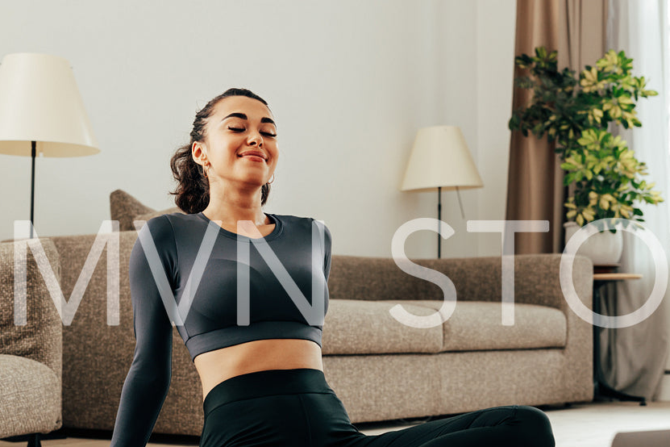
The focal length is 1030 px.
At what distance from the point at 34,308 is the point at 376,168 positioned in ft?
8.44

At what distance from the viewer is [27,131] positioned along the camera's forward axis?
3129mm

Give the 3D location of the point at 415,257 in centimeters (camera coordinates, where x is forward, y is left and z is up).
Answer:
(532, -42, -18)

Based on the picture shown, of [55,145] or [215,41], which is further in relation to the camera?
[215,41]

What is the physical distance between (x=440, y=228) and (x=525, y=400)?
4.97ft

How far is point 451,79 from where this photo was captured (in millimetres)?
5535

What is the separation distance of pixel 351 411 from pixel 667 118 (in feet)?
8.42

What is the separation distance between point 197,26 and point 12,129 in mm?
1311

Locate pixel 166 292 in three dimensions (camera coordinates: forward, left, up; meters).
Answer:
(1.76, 0.29, -0.12)

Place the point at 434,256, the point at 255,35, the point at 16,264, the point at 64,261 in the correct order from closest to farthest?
the point at 16,264 → the point at 64,261 → the point at 255,35 → the point at 434,256

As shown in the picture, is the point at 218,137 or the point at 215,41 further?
the point at 215,41

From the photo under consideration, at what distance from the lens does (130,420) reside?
172 cm

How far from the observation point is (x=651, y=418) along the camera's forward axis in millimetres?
3752

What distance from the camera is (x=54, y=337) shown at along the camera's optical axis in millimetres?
2790

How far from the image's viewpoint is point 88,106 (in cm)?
385

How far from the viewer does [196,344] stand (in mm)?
1753

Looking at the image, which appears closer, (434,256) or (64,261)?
(64,261)

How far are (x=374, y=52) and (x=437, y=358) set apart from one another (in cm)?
204

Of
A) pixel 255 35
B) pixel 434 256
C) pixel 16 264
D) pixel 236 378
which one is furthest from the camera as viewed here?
pixel 434 256

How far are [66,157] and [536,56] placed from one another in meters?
2.39

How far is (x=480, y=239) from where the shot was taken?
17.8 feet

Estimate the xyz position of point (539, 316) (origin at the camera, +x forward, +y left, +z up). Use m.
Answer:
(3.99, -0.81, -0.37)

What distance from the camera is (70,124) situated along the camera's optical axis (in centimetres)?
323
